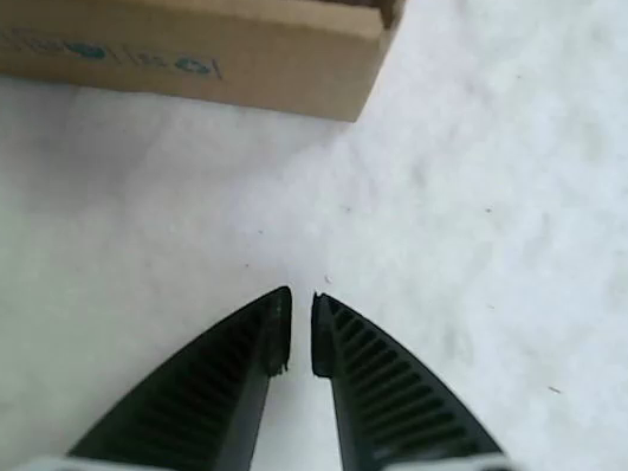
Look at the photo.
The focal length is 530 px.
**Question:** What depth would a depth sensor at the camera report for the point at (0, 425)? I need it in centimetres.
**Answer:** The depth is 14.3 cm.

**Question:** How far into the scene is the point at (238, 227), counting from the camera? I need it in centimetres.
**Answer:** Maybe 14.7 cm.

**Question:** Estimate how far from the lens the point at (554, 88) is. I need it in centimetres.
**Answer:** I'd say 14.8 cm.

**Question:** Work out whether the point at (204, 286) or the point at (54, 47) is the more distant one.
**Answer:** The point at (204, 286), I'd say.

